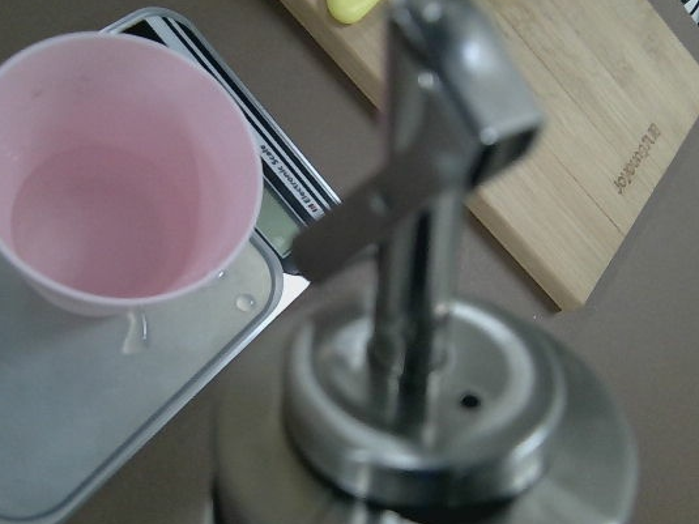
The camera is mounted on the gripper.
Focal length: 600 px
Input: Tell me if the surface at (35, 69) is beyond 3 inches from the camera. Return a boolean.
Output: True
Input: Tell me if the surface at (427, 143) is beyond 10 inches from the camera. Return a boolean.
Output: False
Input: Tell me if the surface at (508, 247) is beyond 20 inches from the camera. Return a boolean.
Output: False
Input: Tell me if the surface at (444, 367) is beyond 2.9 inches from the camera. Return a boolean.
Output: True
